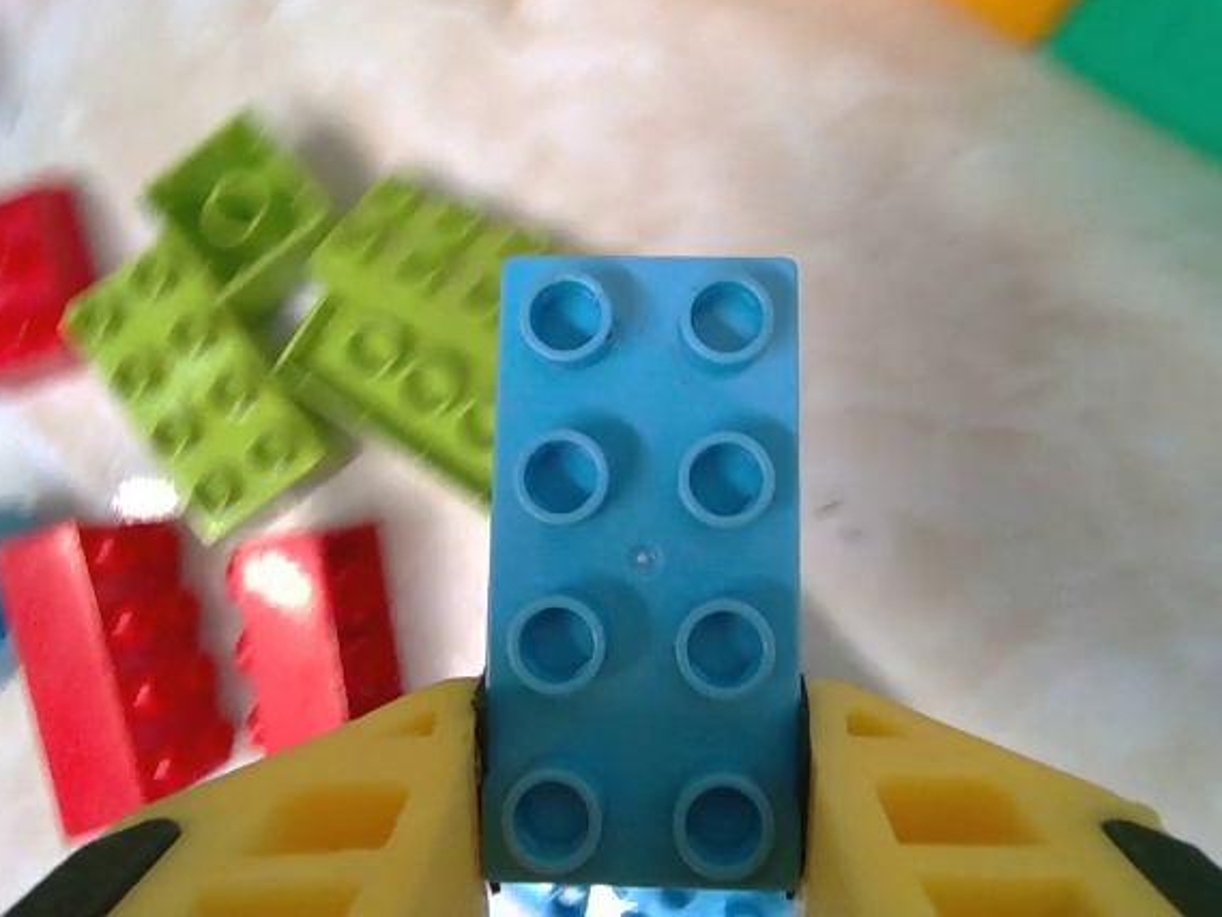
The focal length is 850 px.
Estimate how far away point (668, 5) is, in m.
0.21
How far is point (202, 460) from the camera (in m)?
0.19
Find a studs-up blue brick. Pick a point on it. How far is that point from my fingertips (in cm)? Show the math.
Where the fingertips would meet: pixel (643, 730), depth ≈ 9.3 cm
Studs-up blue brick: pixel (645, 757), depth ≈ 8.1 cm
Forward = object depth - fingertip depth = 8.1 - 9.3 = -1.2 cm
Right of the fingertips ≈ 0.0 cm
Down from the fingertips ≈ -0.2 cm
Distance = √(forward² + right² + down²) = √((-1.2)² + 0.0² + (-0.2)²) = 1.2 cm
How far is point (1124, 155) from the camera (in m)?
0.20
